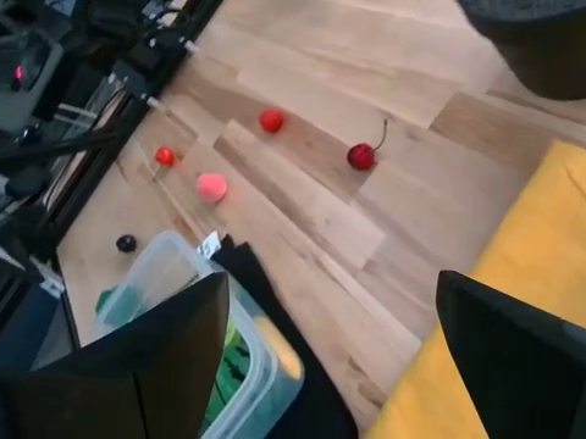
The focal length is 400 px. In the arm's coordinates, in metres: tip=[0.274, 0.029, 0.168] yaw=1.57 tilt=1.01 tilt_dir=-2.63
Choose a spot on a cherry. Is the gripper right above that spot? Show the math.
Cherry: at (363, 155)
Going straight down, the gripper lands at: (504, 358)
Gap right in the picture: about -0.070 m
Gap up in the picture: about 0.168 m
Picture right, in the arm's axes = (cos(yaw), sin(yaw)) = (cos(1.57), sin(1.57)) = (0.001, 1.000)
Picture up, in the arm's axes = (-sin(yaw), cos(yaw)) = (-1.000, 0.001)
Move = gap right * picture right + gap up * picture up = -0.070 * (0.001, 1.000) + 0.168 * (-1.000, 0.001) = (-0.168, -0.070) m
Goal = tip + move = (0.274, 0.029) + (-0.168, -0.070) = (0.106, -0.041) m
Length of the move = sqrt((-0.168)^2 + (-0.070)^2) = 0.182 m
Lined up (within 0.02 m)? 0.182 >= 0.02, so no
